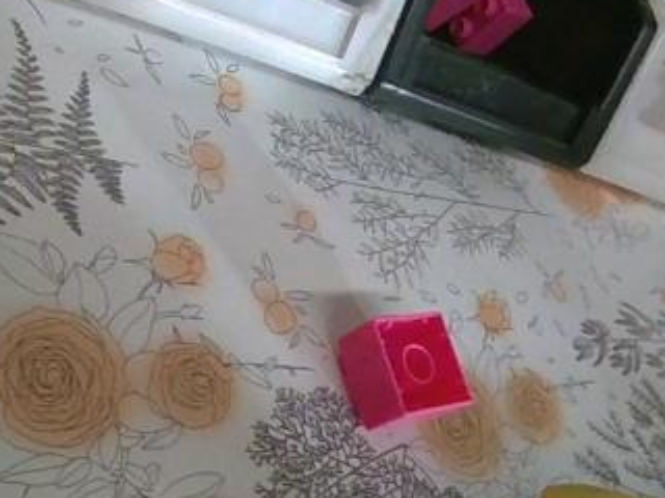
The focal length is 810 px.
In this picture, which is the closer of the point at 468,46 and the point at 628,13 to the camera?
the point at 628,13

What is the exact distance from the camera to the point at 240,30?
26.7 centimetres

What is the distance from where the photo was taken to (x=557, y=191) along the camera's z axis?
0.404 metres

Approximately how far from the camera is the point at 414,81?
0.308 metres

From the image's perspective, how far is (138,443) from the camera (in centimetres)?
21.6

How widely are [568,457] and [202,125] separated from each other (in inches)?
7.31

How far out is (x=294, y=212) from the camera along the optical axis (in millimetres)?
290

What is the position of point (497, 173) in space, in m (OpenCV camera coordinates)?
(0.073, -0.035, 0.380)

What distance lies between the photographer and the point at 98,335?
0.222 meters

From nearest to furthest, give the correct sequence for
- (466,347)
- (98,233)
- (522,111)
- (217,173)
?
(98,233)
(217,173)
(466,347)
(522,111)

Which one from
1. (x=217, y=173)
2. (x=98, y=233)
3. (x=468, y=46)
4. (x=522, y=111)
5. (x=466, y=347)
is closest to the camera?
(x=98, y=233)

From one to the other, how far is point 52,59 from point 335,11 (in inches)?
3.87

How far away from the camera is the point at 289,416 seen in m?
0.251

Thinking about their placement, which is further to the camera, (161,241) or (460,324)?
(460,324)

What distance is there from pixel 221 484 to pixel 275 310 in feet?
0.204

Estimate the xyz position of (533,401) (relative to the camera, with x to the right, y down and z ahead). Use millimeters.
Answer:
(76, 59, 324)

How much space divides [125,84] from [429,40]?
0.112 metres

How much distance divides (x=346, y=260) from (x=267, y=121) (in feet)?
0.196

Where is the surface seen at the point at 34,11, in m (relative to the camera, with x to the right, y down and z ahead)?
(-0.099, -0.080, 0.258)

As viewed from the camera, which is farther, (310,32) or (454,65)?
(454,65)

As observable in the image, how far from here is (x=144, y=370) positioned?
0.227m

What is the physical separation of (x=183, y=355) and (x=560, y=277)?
19.8cm

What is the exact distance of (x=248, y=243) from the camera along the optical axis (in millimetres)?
271
